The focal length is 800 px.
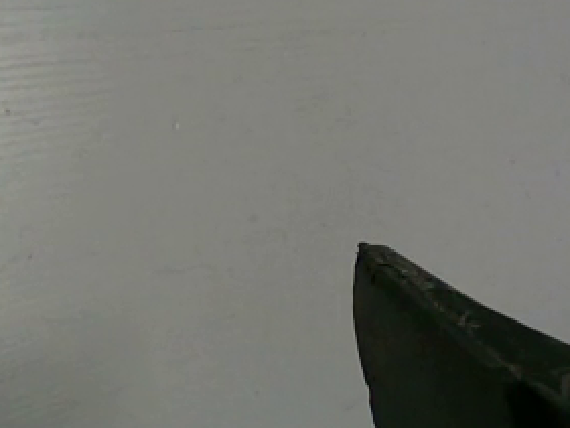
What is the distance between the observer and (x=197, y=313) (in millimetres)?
330

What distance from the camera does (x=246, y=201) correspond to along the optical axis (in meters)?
0.35

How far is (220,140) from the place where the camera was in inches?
13.43

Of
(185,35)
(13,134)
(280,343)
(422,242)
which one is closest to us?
(13,134)

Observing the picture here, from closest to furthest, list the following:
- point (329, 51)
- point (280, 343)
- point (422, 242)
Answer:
point (280, 343)
point (329, 51)
point (422, 242)

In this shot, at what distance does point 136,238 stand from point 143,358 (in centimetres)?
4.7

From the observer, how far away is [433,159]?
0.42 metres

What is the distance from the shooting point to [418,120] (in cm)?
41.8

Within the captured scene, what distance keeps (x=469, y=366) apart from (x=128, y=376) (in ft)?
0.76

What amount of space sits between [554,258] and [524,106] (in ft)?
0.29

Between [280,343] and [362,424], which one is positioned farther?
[362,424]

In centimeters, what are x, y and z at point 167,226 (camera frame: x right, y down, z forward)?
(-4.8, 0.5, 32.3)

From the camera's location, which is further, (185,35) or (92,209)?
(185,35)

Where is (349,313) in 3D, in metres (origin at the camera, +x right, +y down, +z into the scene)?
(0.029, 0.046, 0.382)

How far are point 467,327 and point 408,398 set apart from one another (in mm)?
21

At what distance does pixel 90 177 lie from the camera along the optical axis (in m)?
0.30

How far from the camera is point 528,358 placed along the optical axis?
0.315 feet

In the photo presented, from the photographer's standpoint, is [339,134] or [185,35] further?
[339,134]

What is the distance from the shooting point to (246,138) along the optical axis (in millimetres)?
350

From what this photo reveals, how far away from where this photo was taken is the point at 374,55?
1.315ft

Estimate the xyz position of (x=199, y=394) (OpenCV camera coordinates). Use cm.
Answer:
(-3.5, 7.4, 32.9)

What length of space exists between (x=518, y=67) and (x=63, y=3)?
0.907 ft
